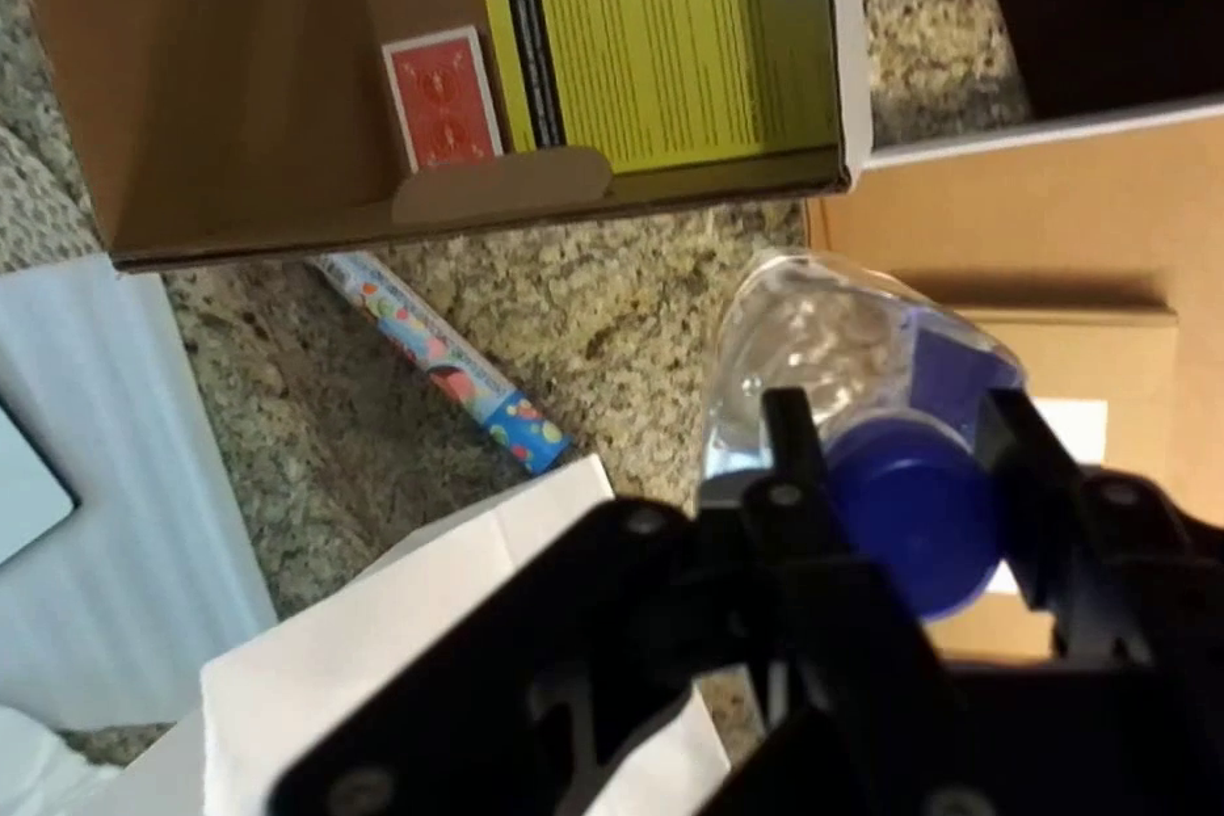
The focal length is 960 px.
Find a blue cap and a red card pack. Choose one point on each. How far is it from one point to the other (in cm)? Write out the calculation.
Blue cap: at (912, 497), depth ≈ 14.8 cm
Red card pack: at (434, 64), depth ≈ 59.2 cm
Gap in the image plane ≈ 29.4 cm
Depth gap = 59.2 - 14.8 = 44.4 cm
Straight-line distance = sqrt(gap in the image plane^2 + depth gap^2) = sqrt(29.4^2 + 44.4^2) = 53.3 cm
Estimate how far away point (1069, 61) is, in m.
0.544
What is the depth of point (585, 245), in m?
0.632
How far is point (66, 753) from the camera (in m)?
0.674
